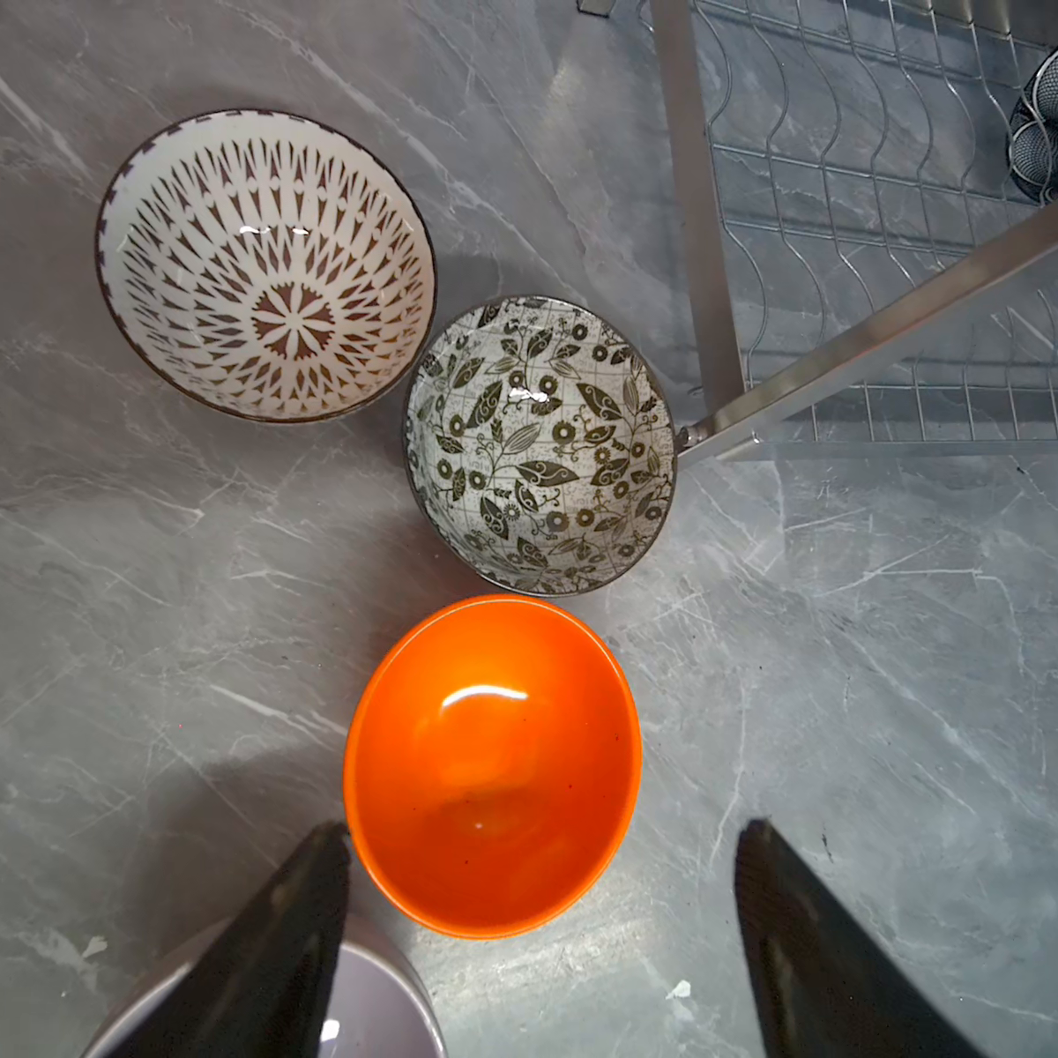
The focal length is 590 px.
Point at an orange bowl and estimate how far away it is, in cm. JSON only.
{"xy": [491, 765], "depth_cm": 25.5}
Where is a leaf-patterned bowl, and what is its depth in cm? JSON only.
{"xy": [539, 416], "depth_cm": 28.7}
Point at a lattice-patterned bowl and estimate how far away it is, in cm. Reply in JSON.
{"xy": [262, 240], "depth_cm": 25.2}
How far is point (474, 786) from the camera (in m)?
0.252
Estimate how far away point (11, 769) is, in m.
0.215
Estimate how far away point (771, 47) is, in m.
0.395
